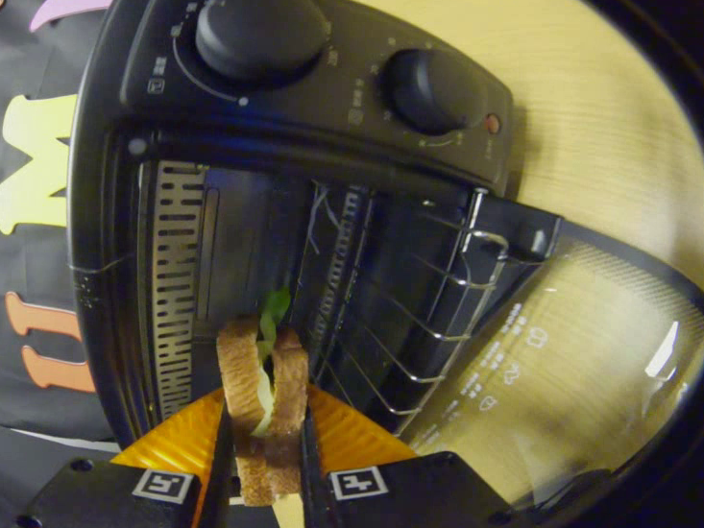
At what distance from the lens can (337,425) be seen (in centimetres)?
9.9

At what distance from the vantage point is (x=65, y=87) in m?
0.295

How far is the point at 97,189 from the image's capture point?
0.062 m

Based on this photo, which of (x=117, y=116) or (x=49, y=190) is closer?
(x=117, y=116)

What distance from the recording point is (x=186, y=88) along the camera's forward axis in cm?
6.0

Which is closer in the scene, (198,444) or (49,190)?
(198,444)

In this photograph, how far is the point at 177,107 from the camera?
6.2 cm

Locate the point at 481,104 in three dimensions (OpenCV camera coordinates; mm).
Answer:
(55, -67, 95)

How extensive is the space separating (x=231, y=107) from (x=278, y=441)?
0.129 m

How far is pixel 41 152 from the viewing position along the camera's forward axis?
12.68 inches

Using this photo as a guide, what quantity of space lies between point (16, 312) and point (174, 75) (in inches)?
30.30

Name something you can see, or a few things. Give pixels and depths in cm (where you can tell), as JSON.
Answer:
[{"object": "wooden table", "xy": [603, 87]}, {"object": "wire rack", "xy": [411, 318]}, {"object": "glass door", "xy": [565, 347]}, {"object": "oven", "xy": [180, 107], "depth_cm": 6.2}]

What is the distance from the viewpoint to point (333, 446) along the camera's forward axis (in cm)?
8.4

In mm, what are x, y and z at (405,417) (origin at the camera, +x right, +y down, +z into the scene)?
(40, 105, 166)

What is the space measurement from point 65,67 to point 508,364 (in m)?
0.810

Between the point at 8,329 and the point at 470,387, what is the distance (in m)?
0.879

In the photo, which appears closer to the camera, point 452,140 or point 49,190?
point 452,140

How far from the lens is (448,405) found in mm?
166
